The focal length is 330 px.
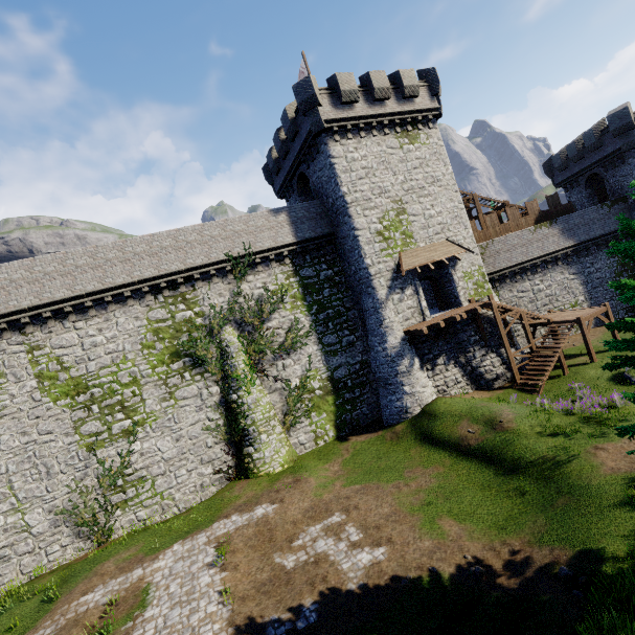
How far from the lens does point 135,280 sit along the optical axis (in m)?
19.3

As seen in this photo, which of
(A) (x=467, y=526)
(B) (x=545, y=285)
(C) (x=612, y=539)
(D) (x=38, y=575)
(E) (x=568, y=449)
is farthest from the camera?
(B) (x=545, y=285)

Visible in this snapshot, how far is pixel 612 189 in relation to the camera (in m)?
30.5

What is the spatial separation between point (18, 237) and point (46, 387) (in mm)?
83720

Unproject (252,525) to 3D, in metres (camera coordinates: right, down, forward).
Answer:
(-3.02, 9.65, 15.60)

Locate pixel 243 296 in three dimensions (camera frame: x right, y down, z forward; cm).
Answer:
(-489, -139, 2190)

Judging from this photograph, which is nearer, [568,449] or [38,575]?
[568,449]

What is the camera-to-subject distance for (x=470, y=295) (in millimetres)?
24617

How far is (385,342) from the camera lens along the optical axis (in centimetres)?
2193

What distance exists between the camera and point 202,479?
20.1 metres

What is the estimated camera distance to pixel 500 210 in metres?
31.0

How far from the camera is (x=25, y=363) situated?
1763cm

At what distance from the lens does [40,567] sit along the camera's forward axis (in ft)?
56.0

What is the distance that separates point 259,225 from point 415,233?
35.4 ft

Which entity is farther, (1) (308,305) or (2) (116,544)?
(1) (308,305)

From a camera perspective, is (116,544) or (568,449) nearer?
(568,449)

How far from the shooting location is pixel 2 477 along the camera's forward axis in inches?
664

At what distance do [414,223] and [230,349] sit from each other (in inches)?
599

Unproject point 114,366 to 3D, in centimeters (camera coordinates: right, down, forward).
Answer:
(-1160, 279, 1902)

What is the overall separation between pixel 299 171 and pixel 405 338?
1512 centimetres

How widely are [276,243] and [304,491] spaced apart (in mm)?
15067

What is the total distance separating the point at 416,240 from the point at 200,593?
22180 millimetres

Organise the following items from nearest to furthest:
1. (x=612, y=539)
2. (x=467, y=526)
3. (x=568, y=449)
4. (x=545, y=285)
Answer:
(x=612, y=539) → (x=467, y=526) → (x=568, y=449) → (x=545, y=285)
